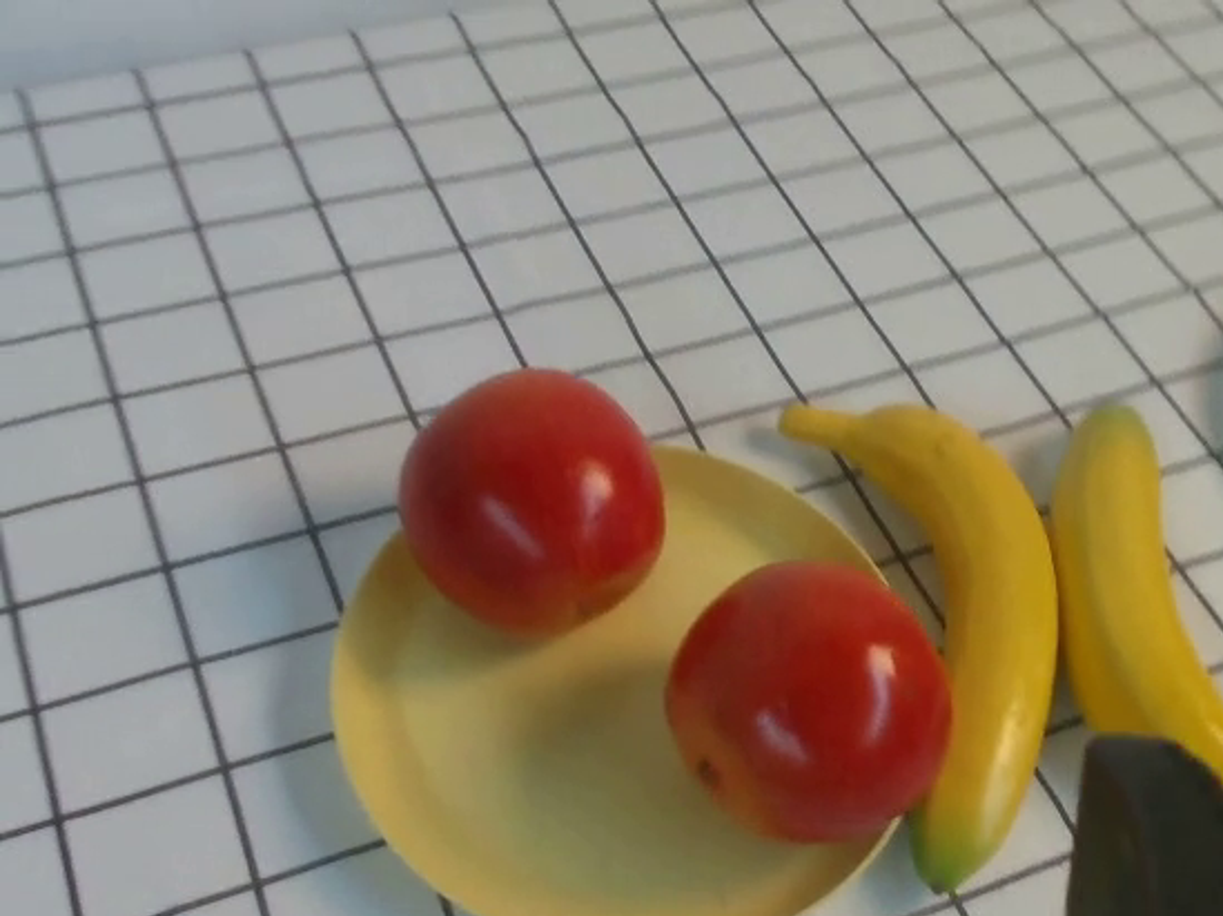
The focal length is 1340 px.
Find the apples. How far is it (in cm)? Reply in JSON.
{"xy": [531, 495], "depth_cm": 39.0}
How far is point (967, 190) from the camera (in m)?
0.616
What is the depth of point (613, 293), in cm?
55.8
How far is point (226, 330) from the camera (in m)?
0.527
